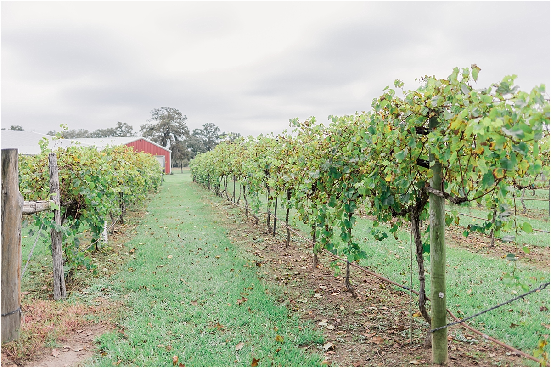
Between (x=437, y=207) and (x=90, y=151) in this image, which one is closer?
(x=437, y=207)

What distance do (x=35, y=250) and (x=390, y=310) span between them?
7.42 metres

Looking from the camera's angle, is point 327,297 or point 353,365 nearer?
point 353,365

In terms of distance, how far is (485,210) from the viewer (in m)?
11.4

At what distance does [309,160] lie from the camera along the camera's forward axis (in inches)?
175

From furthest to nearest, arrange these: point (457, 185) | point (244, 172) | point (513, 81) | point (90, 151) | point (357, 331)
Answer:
point (244, 172), point (90, 151), point (357, 331), point (457, 185), point (513, 81)

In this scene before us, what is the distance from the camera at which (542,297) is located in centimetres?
439

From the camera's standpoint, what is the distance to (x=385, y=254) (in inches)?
259

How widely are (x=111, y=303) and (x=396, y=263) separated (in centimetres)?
471

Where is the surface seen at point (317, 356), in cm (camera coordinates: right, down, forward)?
(40, 167, 321)

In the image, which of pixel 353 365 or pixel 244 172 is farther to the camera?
pixel 244 172

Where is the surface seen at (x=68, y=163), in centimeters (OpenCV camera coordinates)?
(-321, -32, 514)

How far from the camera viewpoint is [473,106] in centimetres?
210

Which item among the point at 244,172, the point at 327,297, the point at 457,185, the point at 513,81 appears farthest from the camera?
the point at 244,172

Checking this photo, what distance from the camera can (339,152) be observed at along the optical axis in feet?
12.8

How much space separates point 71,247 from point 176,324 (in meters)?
2.43

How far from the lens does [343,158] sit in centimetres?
386

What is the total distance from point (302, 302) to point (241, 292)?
0.91 meters

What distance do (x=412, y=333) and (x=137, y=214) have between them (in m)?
10.9

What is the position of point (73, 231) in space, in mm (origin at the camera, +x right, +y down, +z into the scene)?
(-3075, 721, 5051)

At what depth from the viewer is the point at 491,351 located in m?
3.11

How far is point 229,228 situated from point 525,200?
44.7ft

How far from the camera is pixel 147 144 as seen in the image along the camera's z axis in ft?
135
